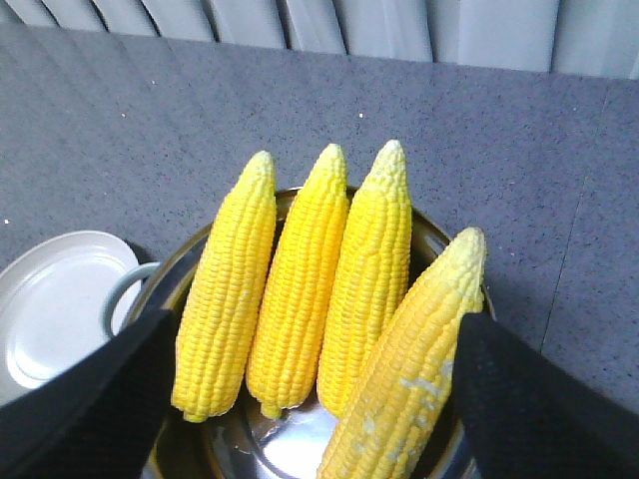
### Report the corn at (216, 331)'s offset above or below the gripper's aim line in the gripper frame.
0.111 metres down

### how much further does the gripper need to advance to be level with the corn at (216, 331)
Roughly 0.176 metres

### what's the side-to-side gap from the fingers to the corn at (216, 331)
0.065 metres left

